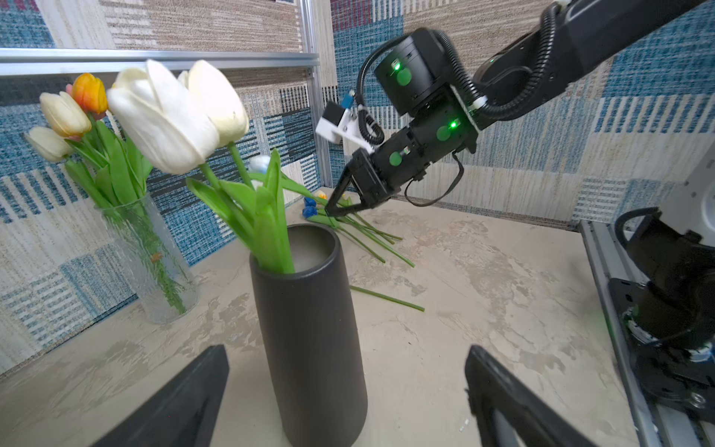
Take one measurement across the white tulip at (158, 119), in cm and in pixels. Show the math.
Physical size ≈ 3.1 cm
Edge pixels: (133, 140), (191, 95)
Size in pixels = √((191 − 133)² + (140 − 95)²) = 73 px
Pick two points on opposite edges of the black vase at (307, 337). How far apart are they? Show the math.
Physical size ≈ 7.6 cm
Edge pixels: (265, 345), (356, 329)
Size in pixels = √((356 − 265)² + (345 − 329)²) = 92 px
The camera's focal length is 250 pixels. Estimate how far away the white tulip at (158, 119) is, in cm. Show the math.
Distance = focal length × physical size ÷ size in pixels = 250 × 3.1 ÷ 73 = 10.6 cm
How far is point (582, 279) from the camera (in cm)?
42.4
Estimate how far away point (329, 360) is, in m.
0.204
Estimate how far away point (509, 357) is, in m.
0.324
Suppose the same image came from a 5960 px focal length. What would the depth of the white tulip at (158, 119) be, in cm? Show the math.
Distance = focal length × physical size ÷ size in pixels = 5960 × 3.1 ÷ 73 = 253.1 cm
